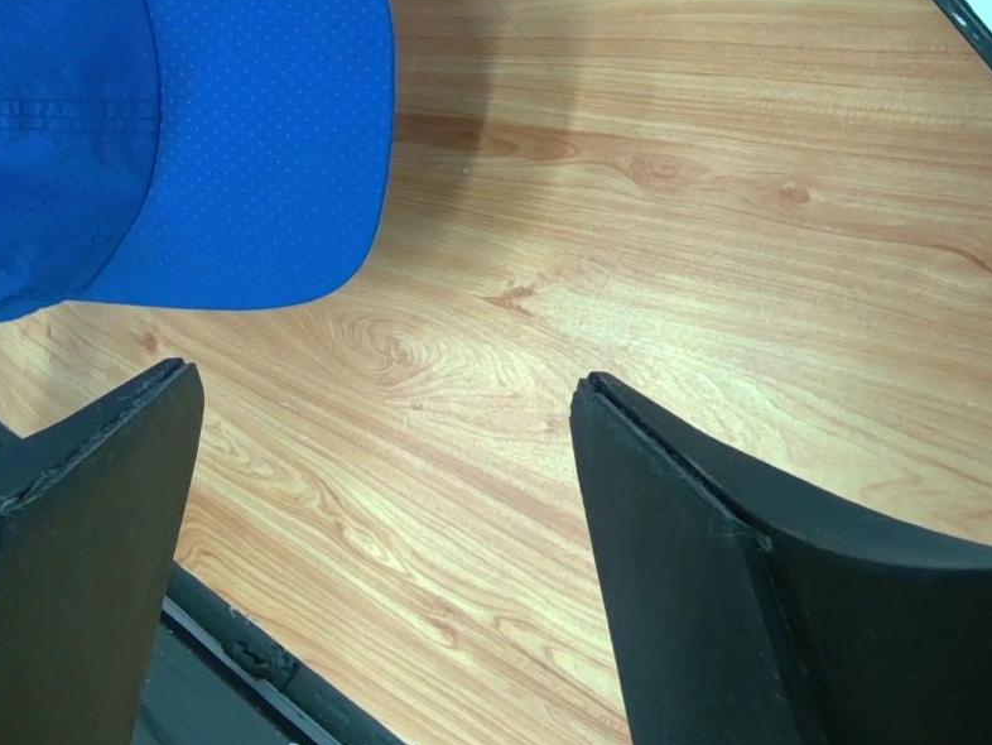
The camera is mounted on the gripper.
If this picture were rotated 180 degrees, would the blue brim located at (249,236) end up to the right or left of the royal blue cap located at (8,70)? left
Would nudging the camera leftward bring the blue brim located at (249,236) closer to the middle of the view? yes
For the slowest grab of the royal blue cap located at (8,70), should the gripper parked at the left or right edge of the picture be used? right
